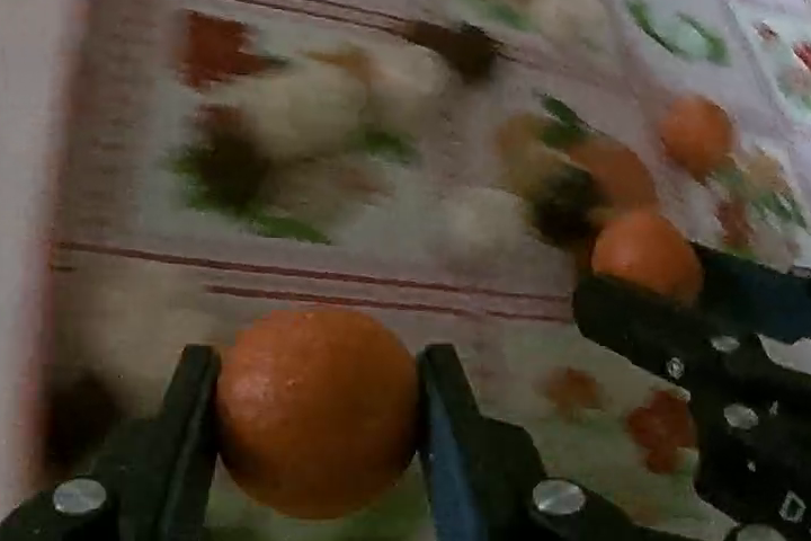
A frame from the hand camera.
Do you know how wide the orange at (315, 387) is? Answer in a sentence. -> The real width of the orange at (315, 387) is roughly 3.1 centimeters.
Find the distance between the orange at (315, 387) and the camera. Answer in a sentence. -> Seen from the camera, the orange at (315, 387) lies at a depth of 9.9 centimeters.
